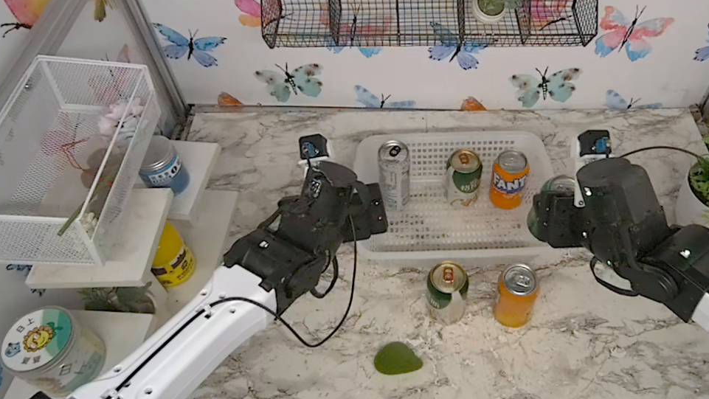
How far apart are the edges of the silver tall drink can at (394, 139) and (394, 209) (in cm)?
14.1
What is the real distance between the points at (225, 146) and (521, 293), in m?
0.693
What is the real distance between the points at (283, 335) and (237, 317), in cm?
43.3
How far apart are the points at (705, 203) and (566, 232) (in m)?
0.385
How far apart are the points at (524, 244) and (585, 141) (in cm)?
37.3
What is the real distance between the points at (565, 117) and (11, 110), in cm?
99.1
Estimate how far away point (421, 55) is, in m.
1.157
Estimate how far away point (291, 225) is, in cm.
60.8
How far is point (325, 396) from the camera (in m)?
0.848
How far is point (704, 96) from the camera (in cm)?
123.5
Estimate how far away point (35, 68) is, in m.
0.738
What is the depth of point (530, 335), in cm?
91.3
